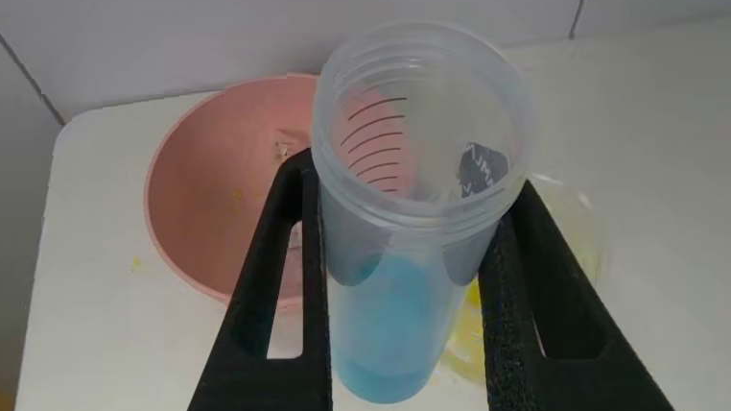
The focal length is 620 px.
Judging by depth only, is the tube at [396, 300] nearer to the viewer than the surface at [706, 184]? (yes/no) yes
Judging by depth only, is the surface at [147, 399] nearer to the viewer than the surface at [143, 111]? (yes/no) yes
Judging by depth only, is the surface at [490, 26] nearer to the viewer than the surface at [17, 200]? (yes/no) yes
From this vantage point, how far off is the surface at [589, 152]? 43.6 cm
